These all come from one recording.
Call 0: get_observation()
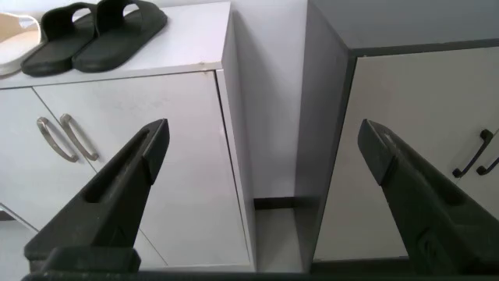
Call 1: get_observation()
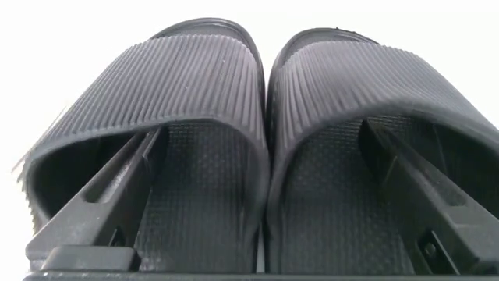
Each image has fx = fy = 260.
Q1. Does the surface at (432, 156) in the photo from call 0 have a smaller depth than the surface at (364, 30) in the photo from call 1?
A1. no

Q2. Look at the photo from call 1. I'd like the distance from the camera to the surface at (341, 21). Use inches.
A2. 7.1

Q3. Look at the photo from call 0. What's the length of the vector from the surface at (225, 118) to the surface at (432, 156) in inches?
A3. 16.9

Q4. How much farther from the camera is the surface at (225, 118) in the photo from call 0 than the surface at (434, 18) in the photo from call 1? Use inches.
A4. 11.3

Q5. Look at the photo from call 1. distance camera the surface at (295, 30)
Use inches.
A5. 7.3

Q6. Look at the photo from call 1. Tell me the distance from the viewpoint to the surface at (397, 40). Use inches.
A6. 7.7

